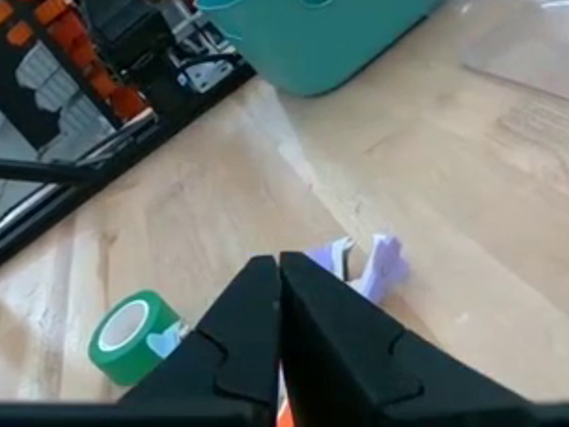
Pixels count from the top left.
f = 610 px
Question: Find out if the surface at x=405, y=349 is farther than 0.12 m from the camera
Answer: no

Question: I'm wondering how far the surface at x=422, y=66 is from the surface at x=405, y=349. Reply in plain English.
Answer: The distance separating the surface at x=405, y=349 and the surface at x=422, y=66 is roughly 0.46 m.

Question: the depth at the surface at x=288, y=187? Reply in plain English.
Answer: Measured from the camera, the surface at x=288, y=187 is 0.48 m away.

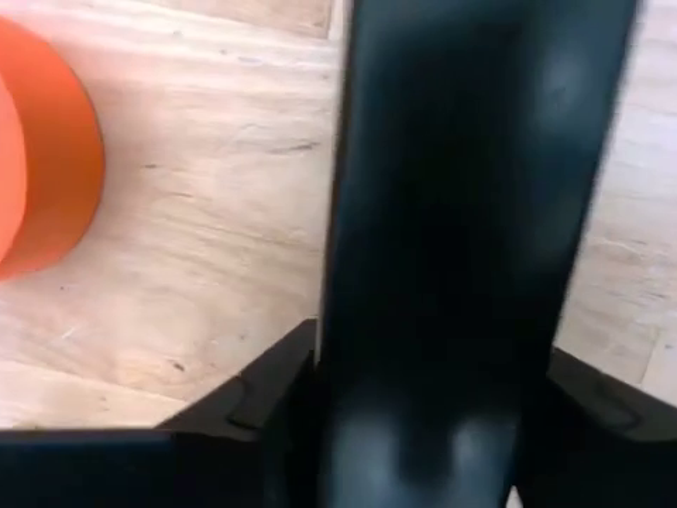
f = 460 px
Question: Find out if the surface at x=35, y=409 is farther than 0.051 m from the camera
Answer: yes

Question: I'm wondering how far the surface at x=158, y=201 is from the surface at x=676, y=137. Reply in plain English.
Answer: The distance separating the surface at x=676, y=137 and the surface at x=158, y=201 is roughly 0.11 m.

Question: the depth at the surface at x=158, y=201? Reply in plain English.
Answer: Measured from the camera, the surface at x=158, y=201 is 0.11 m away.

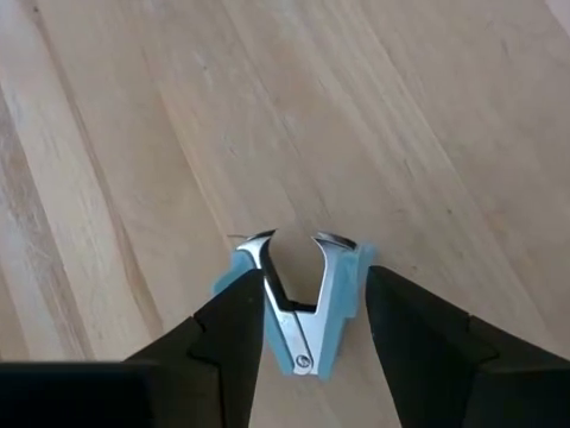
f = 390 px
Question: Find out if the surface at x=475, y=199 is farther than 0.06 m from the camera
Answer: yes

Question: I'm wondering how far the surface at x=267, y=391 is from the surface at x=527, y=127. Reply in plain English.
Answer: The distance separating the surface at x=527, y=127 and the surface at x=267, y=391 is roughly 0.14 m.

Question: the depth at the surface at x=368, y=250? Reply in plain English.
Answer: Measured from the camera, the surface at x=368, y=250 is 0.14 m away.

